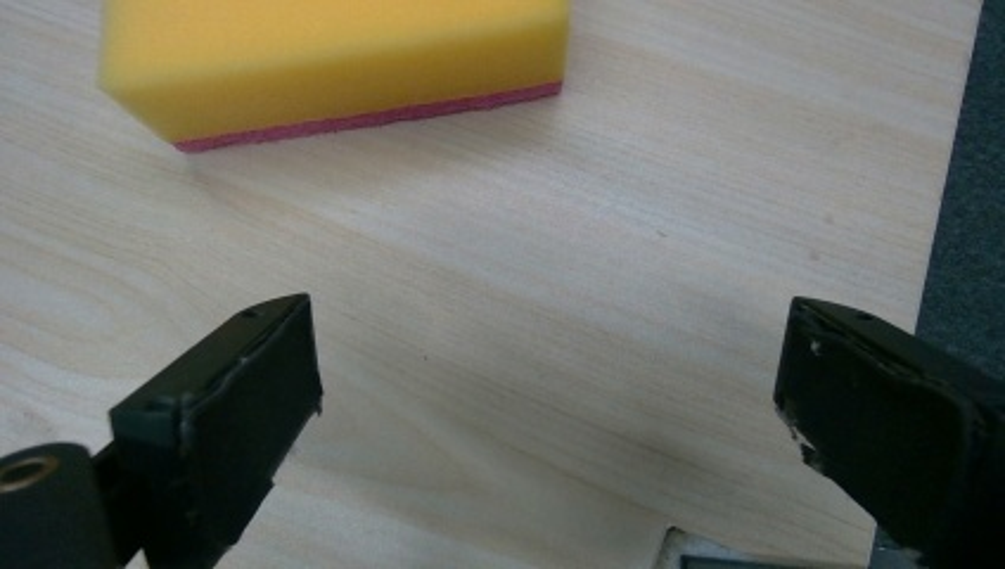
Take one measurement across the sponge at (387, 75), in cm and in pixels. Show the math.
Real size ≈ 10.9 cm
Edge pixels: (100, 75), (562, 75)
Size in pixels = 562 − 100 = 462 px
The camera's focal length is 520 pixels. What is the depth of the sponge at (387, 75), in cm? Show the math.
Distance = focal length × real size / size in pixels = 520 × 10.9 / 462 = 12.3 cm
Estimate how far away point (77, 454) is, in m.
0.05
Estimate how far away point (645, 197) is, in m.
0.14
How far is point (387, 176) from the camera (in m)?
0.14
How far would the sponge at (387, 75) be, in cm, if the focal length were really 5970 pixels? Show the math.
Distance = focal length × real size / size in pixels = 5970 × 10.9 / 462 = 140.9 cm
